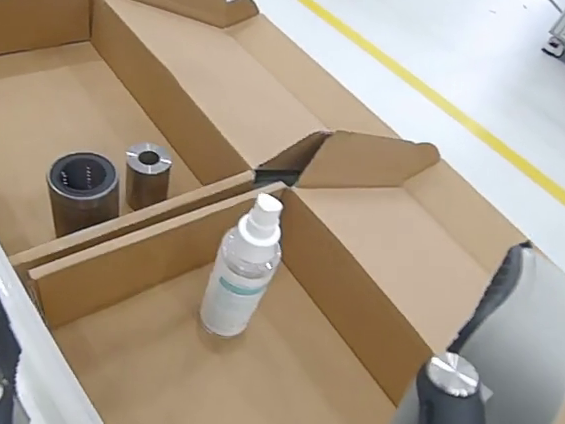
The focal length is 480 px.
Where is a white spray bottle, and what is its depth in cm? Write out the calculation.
Location: (244, 272)
Endpoints: (217, 254), (272, 277)
Size in the image = √((272 - 217)² + (277 - 254)²) = 60 px
Physical size ≈ 3.9 cm
Distance from the camera = focal length · physical size / size in the image = 480 · 3.9 / 60 = 31.2 cm
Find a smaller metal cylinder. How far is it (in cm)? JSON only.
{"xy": [147, 171], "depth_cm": 39.9}
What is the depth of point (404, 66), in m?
2.04
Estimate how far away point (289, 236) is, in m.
0.42
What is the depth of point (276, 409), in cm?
35.2
